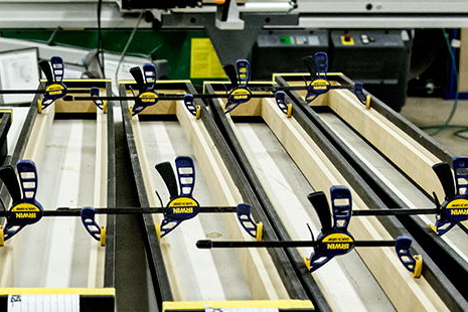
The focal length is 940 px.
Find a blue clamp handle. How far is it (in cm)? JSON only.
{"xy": [336, 229], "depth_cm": 171.5}
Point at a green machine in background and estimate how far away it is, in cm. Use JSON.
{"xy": [144, 43], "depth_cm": 378.5}
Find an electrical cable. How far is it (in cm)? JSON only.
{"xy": [128, 45], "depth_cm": 373.3}
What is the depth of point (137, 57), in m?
3.751
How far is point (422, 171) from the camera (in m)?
2.297
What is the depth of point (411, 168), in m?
2.351
